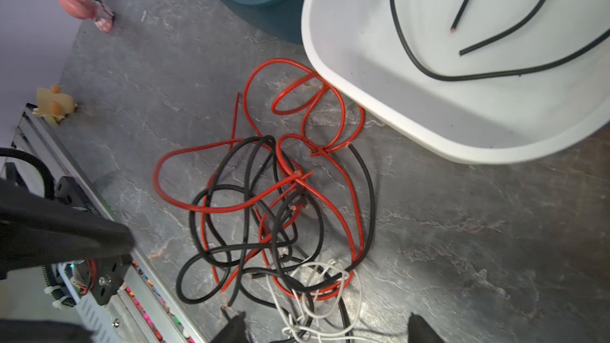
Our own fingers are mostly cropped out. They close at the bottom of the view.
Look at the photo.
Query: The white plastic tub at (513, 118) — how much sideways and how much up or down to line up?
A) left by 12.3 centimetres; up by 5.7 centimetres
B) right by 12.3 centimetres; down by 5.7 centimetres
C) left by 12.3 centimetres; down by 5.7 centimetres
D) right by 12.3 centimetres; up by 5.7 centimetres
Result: D
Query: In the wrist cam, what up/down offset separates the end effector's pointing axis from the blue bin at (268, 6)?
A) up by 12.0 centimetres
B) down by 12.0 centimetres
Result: A
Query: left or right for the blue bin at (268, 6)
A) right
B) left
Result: B
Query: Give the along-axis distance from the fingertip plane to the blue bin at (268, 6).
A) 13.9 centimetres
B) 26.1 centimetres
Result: A
